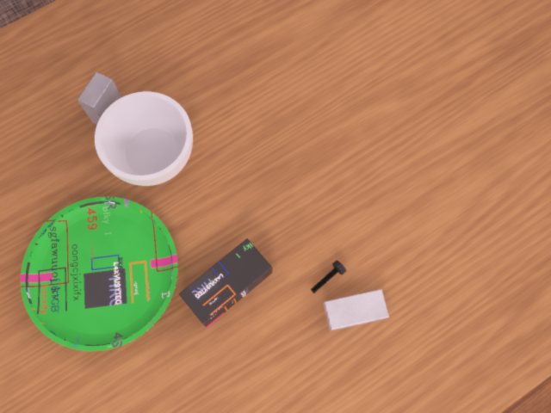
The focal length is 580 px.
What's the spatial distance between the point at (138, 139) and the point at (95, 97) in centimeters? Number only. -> 6
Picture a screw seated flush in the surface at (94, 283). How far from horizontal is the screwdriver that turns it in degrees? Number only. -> 90
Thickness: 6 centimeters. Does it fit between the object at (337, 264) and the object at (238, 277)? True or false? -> false
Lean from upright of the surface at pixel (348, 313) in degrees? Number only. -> 90
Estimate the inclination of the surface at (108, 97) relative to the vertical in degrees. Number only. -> 0
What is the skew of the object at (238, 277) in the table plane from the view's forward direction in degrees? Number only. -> 49
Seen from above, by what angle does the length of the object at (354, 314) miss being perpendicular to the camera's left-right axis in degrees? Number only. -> 77
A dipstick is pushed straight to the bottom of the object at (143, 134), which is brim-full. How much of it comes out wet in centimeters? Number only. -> 4
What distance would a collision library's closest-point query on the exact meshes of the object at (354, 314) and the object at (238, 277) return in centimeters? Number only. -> 6
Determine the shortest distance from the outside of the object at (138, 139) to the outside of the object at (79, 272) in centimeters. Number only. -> 2
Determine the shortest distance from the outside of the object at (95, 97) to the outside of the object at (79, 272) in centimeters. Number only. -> 8
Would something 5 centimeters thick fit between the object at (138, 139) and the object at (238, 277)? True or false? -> true
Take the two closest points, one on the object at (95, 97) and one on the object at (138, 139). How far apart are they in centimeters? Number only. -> 1
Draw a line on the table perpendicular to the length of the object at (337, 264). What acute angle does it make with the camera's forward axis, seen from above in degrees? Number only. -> 41
